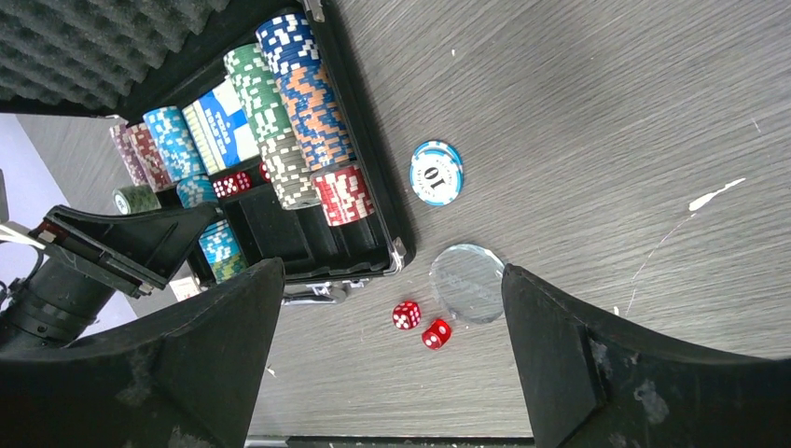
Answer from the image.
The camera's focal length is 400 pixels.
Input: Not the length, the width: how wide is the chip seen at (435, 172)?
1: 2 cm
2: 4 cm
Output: 2
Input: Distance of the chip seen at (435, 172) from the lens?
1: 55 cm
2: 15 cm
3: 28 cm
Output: 3
